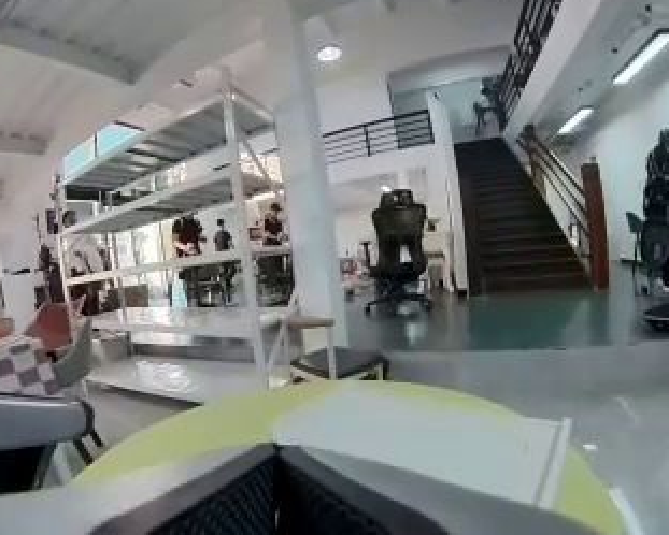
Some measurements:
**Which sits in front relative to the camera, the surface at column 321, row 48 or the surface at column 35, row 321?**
The surface at column 35, row 321 is the nearer one.

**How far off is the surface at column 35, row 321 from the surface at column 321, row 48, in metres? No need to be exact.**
Just about 7.0 m.

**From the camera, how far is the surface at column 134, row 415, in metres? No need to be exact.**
Around 1.9 m.

